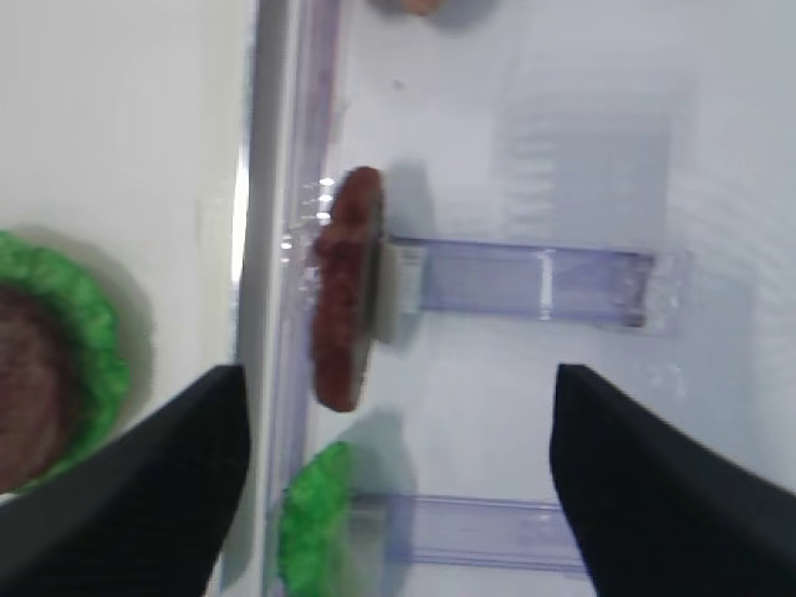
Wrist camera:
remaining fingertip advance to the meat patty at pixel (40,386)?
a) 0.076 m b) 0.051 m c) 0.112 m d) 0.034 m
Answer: c
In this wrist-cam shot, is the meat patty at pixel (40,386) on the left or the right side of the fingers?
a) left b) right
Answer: a
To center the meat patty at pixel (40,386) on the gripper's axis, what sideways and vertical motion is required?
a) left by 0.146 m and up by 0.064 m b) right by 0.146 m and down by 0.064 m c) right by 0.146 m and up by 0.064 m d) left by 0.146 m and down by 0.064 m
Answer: d
